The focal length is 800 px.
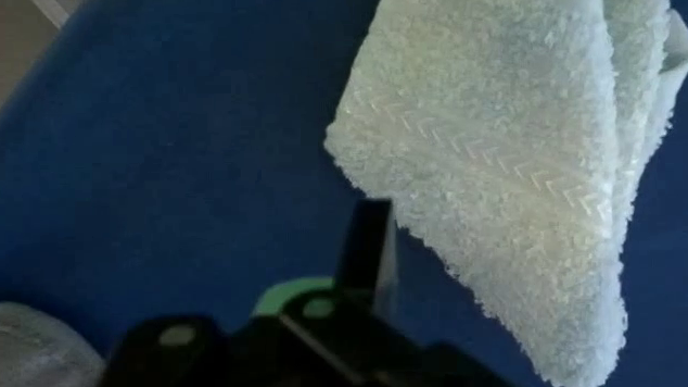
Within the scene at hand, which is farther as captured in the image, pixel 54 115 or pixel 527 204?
pixel 54 115

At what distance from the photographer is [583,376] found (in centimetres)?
26.3

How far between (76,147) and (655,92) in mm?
202

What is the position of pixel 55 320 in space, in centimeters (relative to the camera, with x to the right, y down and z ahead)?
(-10.5, 4.6, 32.1)

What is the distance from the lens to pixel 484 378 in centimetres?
9.2

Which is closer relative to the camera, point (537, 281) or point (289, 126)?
point (537, 281)

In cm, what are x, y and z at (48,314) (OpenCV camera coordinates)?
(-11.0, 4.5, 32.7)

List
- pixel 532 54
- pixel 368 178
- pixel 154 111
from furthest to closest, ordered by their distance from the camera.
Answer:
pixel 154 111 → pixel 368 178 → pixel 532 54

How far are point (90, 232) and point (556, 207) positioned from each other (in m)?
0.17

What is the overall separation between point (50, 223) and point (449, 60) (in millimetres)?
163

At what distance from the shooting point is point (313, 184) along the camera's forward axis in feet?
0.95

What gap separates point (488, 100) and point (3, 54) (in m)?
1.11

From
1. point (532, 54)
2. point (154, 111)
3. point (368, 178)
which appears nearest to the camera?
point (532, 54)

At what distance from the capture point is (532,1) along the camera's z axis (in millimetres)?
231

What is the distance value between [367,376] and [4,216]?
0.25 m

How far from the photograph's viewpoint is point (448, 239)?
0.27 metres

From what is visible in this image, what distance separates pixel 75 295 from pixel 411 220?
0.14 meters

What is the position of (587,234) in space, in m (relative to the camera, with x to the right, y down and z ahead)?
(0.076, 0.013, 0.244)

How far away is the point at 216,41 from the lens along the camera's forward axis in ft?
0.91

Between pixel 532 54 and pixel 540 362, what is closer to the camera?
pixel 532 54

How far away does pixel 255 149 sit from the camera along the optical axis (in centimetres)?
29.0

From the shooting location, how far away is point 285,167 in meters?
0.29

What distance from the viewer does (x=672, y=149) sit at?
0.870 feet
